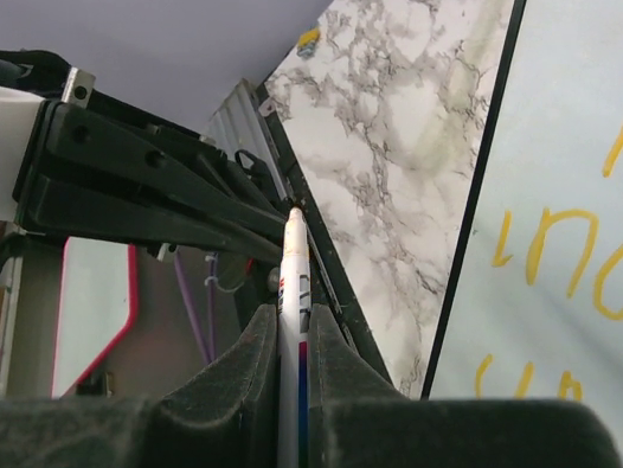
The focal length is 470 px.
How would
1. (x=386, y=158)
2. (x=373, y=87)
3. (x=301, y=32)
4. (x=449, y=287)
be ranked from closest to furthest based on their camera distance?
(x=449, y=287), (x=386, y=158), (x=373, y=87), (x=301, y=32)

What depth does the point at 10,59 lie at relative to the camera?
326 mm

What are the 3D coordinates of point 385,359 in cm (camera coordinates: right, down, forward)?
(6.4, 10.8, 39.6)

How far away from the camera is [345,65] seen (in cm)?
57.4

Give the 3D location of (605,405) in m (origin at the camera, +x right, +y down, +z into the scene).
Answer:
(0.136, 0.079, 0.207)

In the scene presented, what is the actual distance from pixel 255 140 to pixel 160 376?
1.160 feet

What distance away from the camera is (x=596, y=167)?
0.20 meters

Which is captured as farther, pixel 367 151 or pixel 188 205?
pixel 367 151

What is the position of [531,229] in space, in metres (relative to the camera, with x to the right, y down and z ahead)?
(0.107, -0.002, 0.225)

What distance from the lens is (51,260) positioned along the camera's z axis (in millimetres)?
2370

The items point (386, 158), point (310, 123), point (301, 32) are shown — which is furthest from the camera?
point (301, 32)

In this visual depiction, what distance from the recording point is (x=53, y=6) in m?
0.60

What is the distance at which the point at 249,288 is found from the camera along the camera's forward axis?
1.834 ft

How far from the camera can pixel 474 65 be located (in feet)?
1.42

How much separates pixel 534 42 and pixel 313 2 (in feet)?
1.80

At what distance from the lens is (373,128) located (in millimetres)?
501

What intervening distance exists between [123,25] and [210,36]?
0.383ft

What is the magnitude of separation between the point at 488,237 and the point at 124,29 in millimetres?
601

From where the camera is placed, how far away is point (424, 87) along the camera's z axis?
468mm

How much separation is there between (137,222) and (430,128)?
1.023 ft

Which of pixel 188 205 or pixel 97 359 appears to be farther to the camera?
pixel 97 359

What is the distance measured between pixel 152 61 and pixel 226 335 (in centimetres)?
41.7
